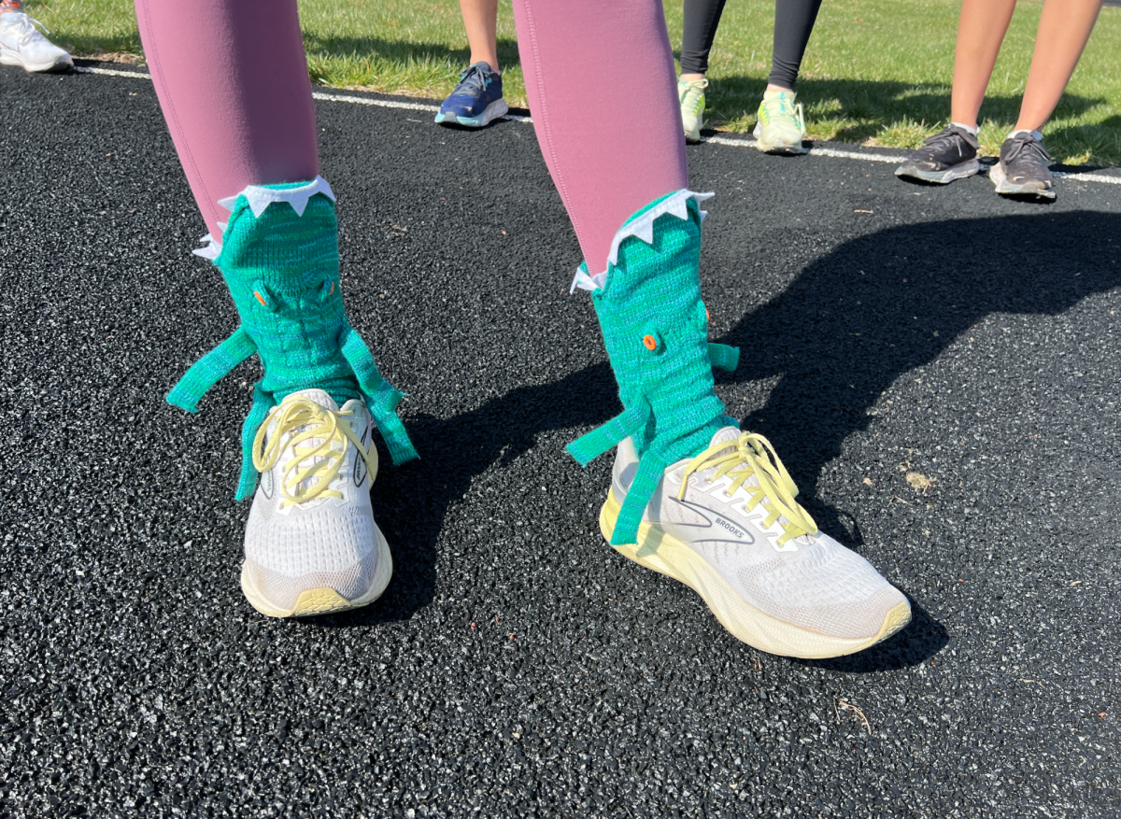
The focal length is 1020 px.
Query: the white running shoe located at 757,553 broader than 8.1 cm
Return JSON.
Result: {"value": true}
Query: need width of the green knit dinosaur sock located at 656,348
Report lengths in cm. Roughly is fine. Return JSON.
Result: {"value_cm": 9}
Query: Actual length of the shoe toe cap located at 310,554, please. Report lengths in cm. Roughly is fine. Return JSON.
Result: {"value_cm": 9}
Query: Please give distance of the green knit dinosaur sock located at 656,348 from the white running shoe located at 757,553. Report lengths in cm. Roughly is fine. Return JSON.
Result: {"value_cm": 16}
